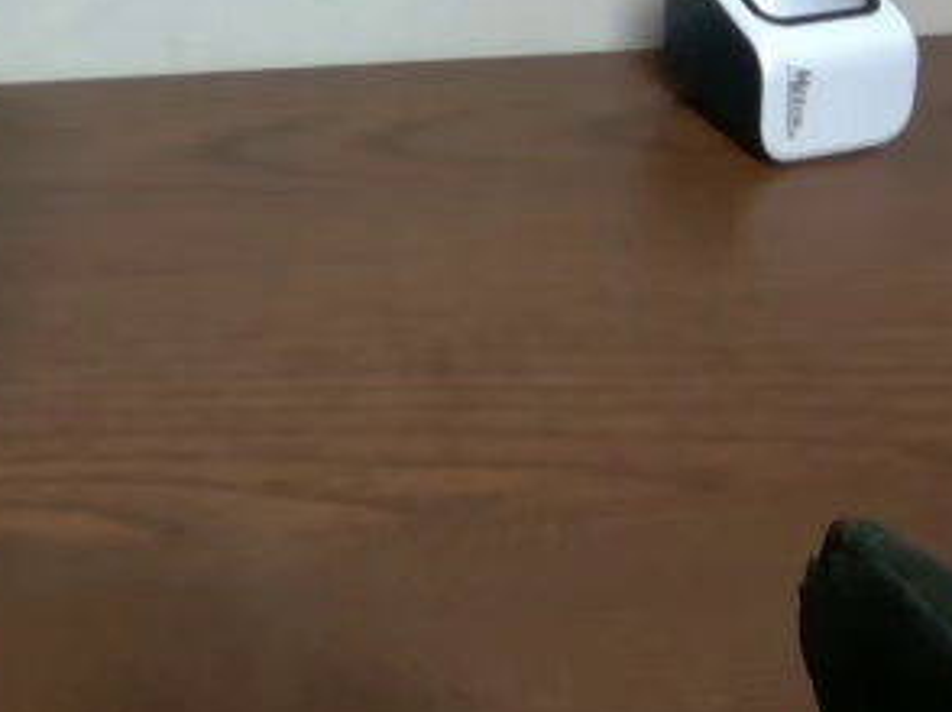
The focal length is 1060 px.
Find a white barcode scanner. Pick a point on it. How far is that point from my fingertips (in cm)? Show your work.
Where the fingertips would meet: pixel (364, 574), depth ~ 9.5 cm
White barcode scanner: pixel (788, 37), depth ~ 48.3 cm
Forward = object depth - fingertip depth = 48.3 - 9.5 = 38.8 cm
Right of the fingertips ~ 19.1 cm
Down from the fingertips ~ -11.0 cm
Total distance = sqrt(forward**2 + right**2 + down**2) = sqrt(38.8**2 + 19.1**2 + (-11.0)**2) = 44.6 cm
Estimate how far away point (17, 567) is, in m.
0.310
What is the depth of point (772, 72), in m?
0.480
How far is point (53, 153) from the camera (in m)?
0.537
